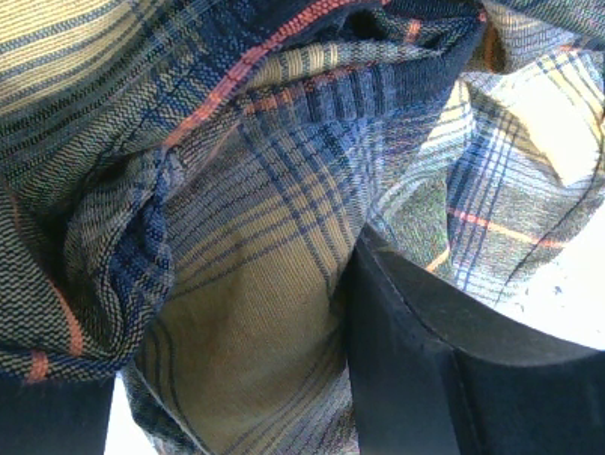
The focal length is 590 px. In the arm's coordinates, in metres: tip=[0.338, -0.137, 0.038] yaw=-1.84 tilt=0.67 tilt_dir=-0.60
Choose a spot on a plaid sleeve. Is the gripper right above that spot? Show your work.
Plaid sleeve: pixel (72, 12)
Where the gripper would land: (231, 229)
Offset right in the picture ~ -0.031 m
Offset up in the picture ~ 0.054 m
Picture right, in the arm's axes = (cos(yaw), sin(yaw)) = (cos(-1.84), sin(-1.84)) = (-0.266, -0.964)
Picture up, in the arm's axes = (-sin(yaw), cos(yaw)) = (0.964, -0.266)
Move = offset right * picture right + offset up * picture up = -0.031 * (-0.266, -0.964) + 0.054 * (0.964, -0.266) = (0.060, 0.016) m
Target = tip + move = (0.338, -0.137) + (0.060, 0.016) = (0.398, -0.121) m
Distance to move = sqrt(0.060**2 + 0.016**2) = 0.062 m
Lined up (within 0.02 m)? 0.062 >= 0.02, so no
